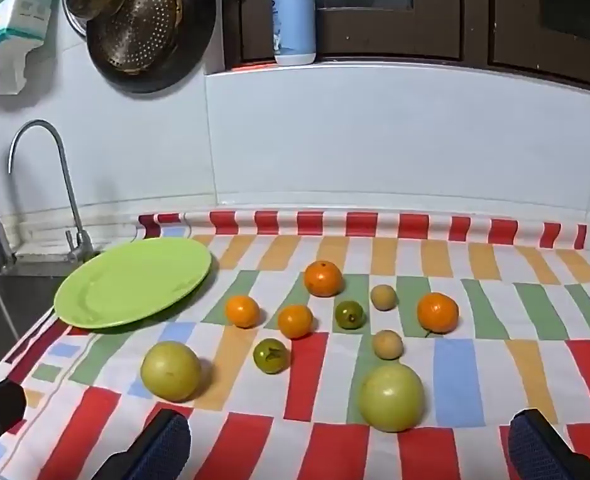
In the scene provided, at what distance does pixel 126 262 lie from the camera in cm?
53.0

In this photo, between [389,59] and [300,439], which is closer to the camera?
[300,439]

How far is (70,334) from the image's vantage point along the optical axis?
0.394 metres

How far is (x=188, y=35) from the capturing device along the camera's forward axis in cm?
47.8

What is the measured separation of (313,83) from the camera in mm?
508

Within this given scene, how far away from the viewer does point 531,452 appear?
0.238ft

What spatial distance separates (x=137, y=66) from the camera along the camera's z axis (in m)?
0.499

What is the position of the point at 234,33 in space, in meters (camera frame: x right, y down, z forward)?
(-0.106, -0.334, 0.560)

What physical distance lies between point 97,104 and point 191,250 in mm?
326

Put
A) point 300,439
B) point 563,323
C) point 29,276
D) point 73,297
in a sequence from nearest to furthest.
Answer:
1. point 300,439
2. point 563,323
3. point 73,297
4. point 29,276

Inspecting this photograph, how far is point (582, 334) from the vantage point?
31.4cm

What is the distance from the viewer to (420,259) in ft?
1.601

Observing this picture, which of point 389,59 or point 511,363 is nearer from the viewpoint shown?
point 511,363

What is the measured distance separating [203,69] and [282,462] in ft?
1.694

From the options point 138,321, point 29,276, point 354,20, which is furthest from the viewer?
point 29,276

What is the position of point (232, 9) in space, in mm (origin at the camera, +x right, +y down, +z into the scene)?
(-112, -373, 541)

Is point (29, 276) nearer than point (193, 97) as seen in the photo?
No

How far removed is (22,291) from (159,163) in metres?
0.335

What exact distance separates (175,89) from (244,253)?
10.92 inches

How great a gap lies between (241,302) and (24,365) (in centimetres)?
27.0

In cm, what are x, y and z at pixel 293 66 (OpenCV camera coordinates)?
(-0.9, -24.4, 50.6)

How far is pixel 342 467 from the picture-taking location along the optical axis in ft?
0.744

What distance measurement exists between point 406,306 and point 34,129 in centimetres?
74.1
